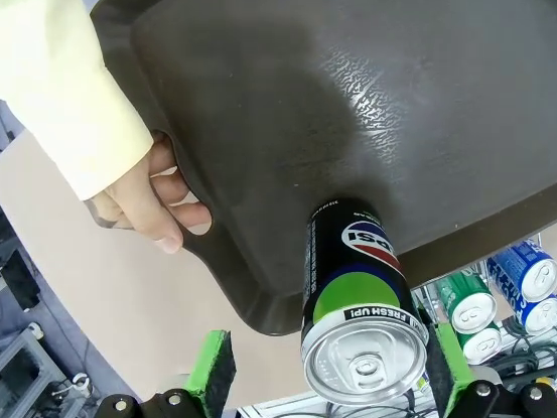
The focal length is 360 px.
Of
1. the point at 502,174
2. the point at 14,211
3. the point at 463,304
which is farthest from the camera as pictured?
the point at 14,211

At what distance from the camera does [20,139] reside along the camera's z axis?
458mm

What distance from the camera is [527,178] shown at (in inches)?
9.08

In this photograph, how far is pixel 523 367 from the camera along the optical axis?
0.664 meters

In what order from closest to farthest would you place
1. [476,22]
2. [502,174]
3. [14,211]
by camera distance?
[476,22], [502,174], [14,211]

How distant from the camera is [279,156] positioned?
24.4cm

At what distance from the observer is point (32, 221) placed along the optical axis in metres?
0.506

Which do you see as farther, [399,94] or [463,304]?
[463,304]

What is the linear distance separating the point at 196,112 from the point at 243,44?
0.055 meters

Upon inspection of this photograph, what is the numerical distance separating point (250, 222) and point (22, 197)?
458 millimetres

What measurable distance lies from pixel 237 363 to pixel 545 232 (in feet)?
1.737

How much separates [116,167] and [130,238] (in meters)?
0.339

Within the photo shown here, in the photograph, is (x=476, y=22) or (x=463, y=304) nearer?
(x=476, y=22)

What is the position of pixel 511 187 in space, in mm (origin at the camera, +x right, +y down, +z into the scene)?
(174, -19, 234)

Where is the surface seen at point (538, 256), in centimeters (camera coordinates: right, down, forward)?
(26.9, 4.4, 30.8)

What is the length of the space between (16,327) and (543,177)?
8.485 ft

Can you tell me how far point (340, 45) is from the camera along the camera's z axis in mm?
215

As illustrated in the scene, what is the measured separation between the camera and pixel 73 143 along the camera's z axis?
0.596 feet

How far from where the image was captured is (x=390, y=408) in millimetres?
751

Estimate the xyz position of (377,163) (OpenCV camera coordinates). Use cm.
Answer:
(6.7, -3.1, 23.9)

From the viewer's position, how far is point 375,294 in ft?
0.481

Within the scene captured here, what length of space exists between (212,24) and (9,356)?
2.149 meters

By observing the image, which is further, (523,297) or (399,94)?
(523,297)
